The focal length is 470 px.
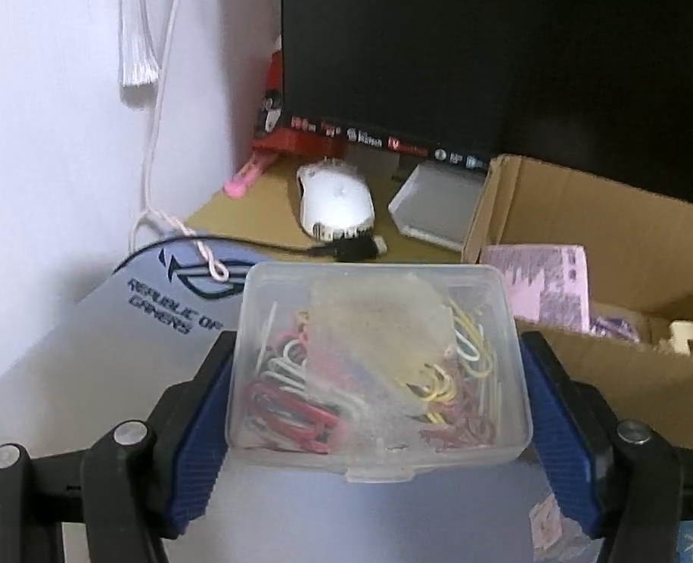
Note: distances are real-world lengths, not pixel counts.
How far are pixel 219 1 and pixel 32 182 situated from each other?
0.812 ft

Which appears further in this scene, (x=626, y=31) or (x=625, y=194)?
(x=625, y=194)

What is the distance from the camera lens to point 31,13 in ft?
0.714

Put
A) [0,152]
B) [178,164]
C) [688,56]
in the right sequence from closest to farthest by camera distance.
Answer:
[688,56], [0,152], [178,164]

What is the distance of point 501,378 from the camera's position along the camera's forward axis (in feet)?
0.334

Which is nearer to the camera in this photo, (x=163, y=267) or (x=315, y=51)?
(x=315, y=51)

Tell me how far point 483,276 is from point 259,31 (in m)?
0.451

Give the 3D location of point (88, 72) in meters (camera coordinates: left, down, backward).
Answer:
(0.196, -0.147, -0.284)

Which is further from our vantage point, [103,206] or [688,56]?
[103,206]

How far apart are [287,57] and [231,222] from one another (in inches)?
6.30

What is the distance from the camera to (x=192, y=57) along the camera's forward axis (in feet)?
1.246

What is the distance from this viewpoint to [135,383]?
0.267 meters

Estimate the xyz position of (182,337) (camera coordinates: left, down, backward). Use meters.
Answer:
(0.109, 0.040, -0.299)

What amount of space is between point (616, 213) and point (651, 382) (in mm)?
153

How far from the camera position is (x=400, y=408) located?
100 mm

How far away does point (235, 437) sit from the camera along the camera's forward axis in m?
0.098

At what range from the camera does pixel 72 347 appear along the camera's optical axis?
28.1 cm

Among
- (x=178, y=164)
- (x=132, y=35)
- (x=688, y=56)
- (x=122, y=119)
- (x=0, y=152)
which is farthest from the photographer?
(x=178, y=164)

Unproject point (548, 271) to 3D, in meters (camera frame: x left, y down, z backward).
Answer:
(-0.117, -0.004, -0.255)

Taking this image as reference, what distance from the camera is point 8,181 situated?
0.836 ft

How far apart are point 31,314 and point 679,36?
0.480m

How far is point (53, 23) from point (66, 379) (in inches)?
9.34

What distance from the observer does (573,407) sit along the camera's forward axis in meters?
0.080
